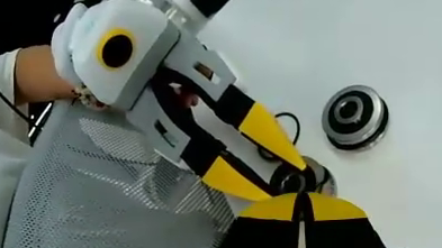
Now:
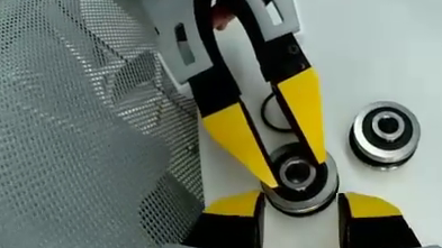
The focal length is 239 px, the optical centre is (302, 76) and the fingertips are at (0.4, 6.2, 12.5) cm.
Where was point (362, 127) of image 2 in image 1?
[329, 122]
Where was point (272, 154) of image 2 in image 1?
[271, 180]
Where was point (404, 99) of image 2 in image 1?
[357, 79]
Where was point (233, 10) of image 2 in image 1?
[190, 87]
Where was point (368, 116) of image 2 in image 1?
[331, 110]
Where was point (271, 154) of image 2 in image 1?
[270, 180]
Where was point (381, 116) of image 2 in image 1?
[340, 105]
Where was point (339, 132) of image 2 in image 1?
[319, 134]
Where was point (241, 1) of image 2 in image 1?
[187, 80]
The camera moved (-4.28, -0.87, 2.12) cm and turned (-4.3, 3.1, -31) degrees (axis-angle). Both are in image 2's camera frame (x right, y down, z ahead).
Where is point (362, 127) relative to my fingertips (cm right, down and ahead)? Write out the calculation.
Same point in image 1: (329, 122)
Lens distortion: small
Corrected for the turn = (329, 122) rotated by (4.3, -3.1, 31) degrees = (294, 108)
Disparity in x = 294 - 362 = -68 px
Pixels from centre = 294 - 302 = -8 px
Depth = (focal length · move right - pixels from centre · move ahead) / disparity = (239 · (-4.28) - (-8) · 2.12) / (-68) = (-1022.92 - (-16.96)) / (-68) = -1005.96 / (-68) = 14.8 cm
Right of the camera ≈ 3.8 cm
Down from the camera ≈ 3.3 cm
Offset = (right, down, depth) - fingertips = (3.8, 3.3, 14.8) - (0.4, 6.2, 12.5) = (3.4, -2.9, 2.3) cm
If I closed now, would that point be between the fingertips? no
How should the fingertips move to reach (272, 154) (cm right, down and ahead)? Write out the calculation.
Same point in image 1: (271, 180)
Lens distortion: too large to triangulate
Depth by eye ≈ 13.2 cm
Right of the camera ≈ -1.7 cm
Down from the camera ≈ 4.5 cm
Offset = (right, down, depth) - fingertips = (-1.7, 4.5, 13.2) - (0.4, 6.2, 12.5) = (-2.1, -1.7, 0.7) cm
If I closed now, would that point be between the fingertips? maybe
